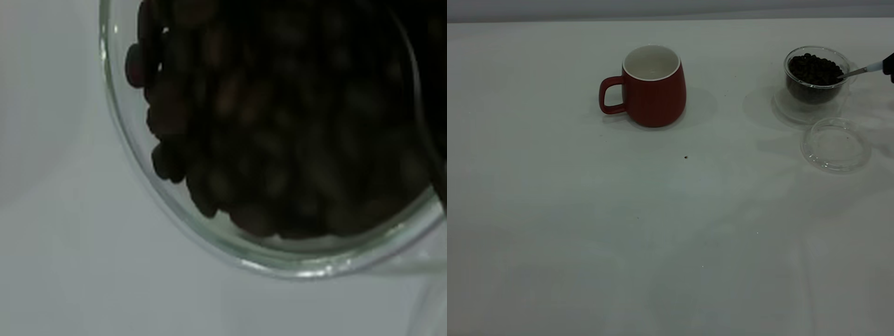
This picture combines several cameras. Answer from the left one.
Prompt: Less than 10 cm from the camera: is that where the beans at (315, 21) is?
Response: No.

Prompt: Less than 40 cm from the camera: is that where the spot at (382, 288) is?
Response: Yes.

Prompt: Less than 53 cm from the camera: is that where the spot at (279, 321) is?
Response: Yes.

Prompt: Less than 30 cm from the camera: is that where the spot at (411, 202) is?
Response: Yes.

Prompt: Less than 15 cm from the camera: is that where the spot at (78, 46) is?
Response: No.

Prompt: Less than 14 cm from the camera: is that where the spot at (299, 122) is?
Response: No.

